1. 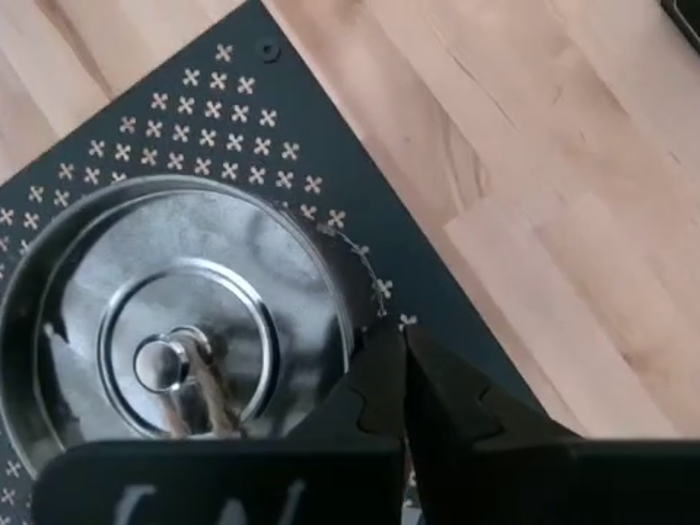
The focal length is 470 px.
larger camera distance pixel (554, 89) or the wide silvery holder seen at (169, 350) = pixel (554, 89)
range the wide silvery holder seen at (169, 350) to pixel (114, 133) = 0.112 m
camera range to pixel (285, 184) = 0.182 m
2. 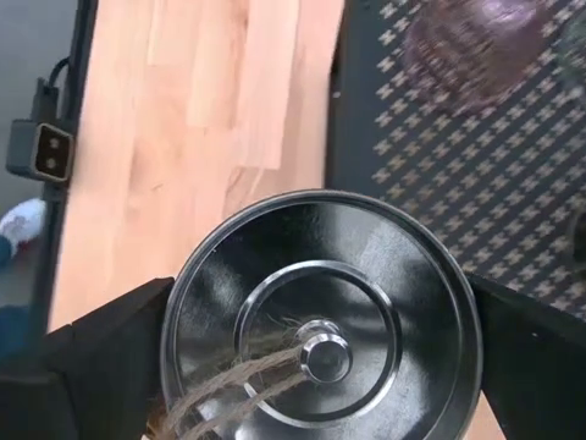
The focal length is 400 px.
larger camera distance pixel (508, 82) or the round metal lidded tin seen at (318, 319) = pixel (508, 82)
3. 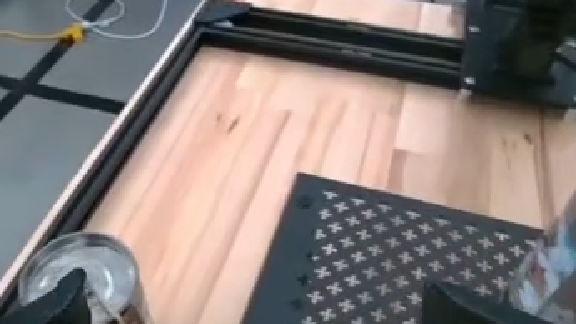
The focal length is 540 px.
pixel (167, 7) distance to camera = 2.406 m
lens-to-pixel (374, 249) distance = 0.299 m
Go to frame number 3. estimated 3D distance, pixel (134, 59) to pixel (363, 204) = 1.950 m
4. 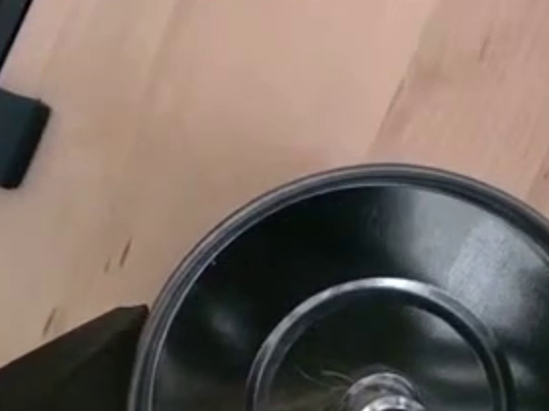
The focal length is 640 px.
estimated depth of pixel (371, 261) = 0.096 m
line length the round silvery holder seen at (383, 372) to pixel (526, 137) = 0.109 m
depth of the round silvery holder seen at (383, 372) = 0.095 m
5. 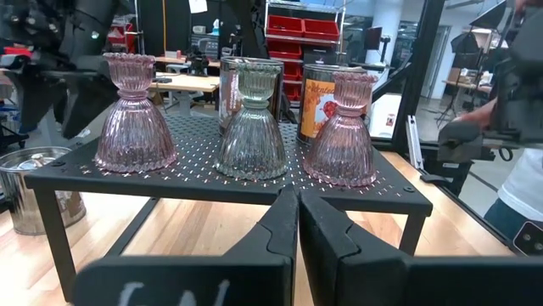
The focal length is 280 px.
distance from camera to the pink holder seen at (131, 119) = 0.220 m
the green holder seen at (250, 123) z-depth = 0.230 m
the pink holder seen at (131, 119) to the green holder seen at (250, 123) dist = 0.095 m
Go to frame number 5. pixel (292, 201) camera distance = 0.092 m
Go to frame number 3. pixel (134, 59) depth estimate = 2.108 m
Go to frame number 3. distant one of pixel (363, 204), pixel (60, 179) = pixel (60, 179)
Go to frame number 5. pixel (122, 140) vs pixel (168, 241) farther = pixel (168, 241)
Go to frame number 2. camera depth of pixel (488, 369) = 0.094 m
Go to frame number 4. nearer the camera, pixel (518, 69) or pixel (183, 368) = pixel (183, 368)
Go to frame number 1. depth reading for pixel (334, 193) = 0.180 m
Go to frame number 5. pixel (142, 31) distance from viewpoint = 3.570 m
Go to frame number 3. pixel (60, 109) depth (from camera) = 1.864 m
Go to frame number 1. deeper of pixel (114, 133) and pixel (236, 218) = pixel (114, 133)
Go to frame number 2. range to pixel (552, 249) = 0.219 m
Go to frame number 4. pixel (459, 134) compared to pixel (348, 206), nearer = pixel (348, 206)
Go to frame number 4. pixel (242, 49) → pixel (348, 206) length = 0.097 m
